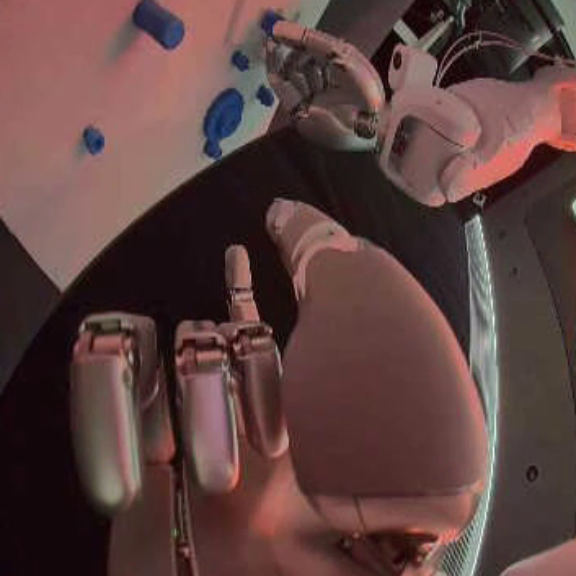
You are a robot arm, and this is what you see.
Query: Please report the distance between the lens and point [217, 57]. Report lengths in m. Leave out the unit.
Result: 0.169
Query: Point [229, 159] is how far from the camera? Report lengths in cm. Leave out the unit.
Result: 35.1
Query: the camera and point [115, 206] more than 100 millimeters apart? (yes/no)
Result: Yes
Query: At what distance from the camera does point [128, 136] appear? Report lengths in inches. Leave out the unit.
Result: 5.8
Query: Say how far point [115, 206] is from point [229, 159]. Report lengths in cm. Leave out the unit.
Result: 21.2
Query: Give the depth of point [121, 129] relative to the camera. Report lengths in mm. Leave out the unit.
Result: 137
